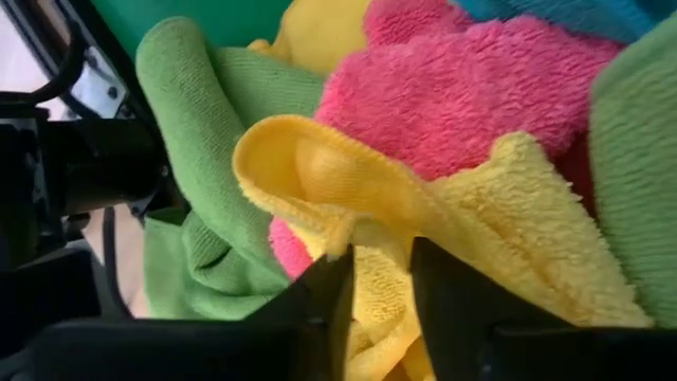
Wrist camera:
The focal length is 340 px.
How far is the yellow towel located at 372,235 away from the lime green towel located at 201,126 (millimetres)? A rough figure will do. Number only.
101
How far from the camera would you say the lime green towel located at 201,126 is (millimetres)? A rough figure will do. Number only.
155
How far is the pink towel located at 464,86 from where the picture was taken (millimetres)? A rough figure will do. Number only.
115
